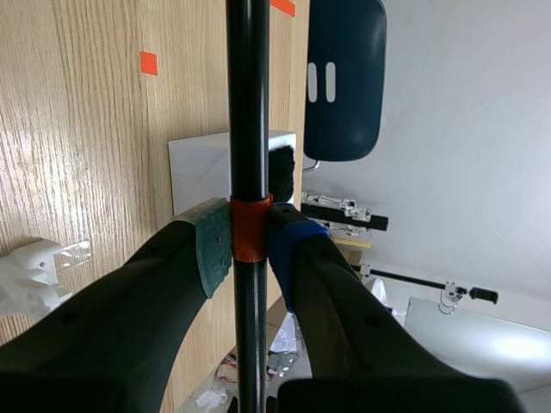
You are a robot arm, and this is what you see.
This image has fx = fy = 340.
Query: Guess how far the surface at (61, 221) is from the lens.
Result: around 26.3 centimeters
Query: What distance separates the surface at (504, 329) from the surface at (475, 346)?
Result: around 26.2 centimeters
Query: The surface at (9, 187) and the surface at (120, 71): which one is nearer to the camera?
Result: the surface at (9, 187)
